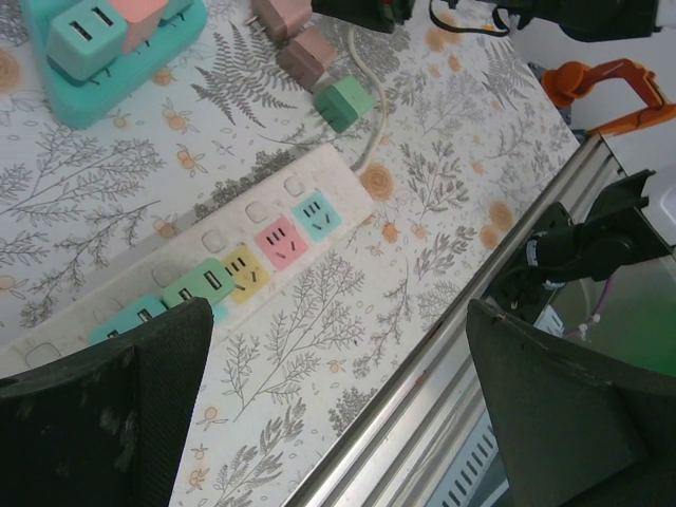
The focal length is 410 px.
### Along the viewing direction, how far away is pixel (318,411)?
about 33.9 cm

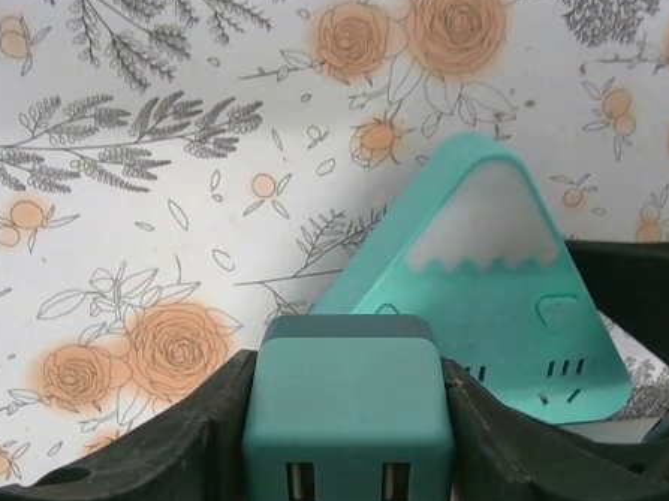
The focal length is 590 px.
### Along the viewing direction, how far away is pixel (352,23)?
about 22.8 cm

